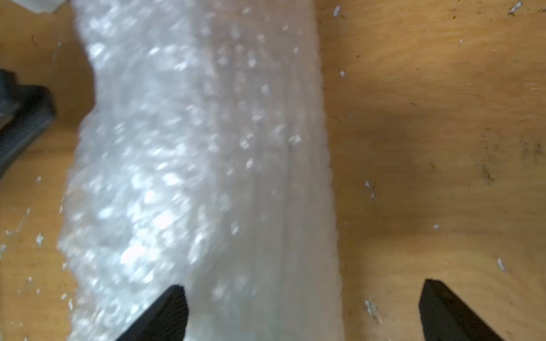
Q1. What is the distance between the camera and point (457, 58) (centimeters)? Just the number.
A1. 15.9

Q2. depth of point (507, 73)
Measure in centimeters. Just the number.
A2. 14.8

Q3. Please report the distance between the lens and point (333, 66). Measure in centimeters. Just the number.
A3. 18.8

Q4. Is point (400, 190) in excess of 21 centimeters from the lens?
A4. Nope

Q5. Estimate the distance between the camera and point (394, 227). Measure in centimeters. Just the number.
A5. 16.7

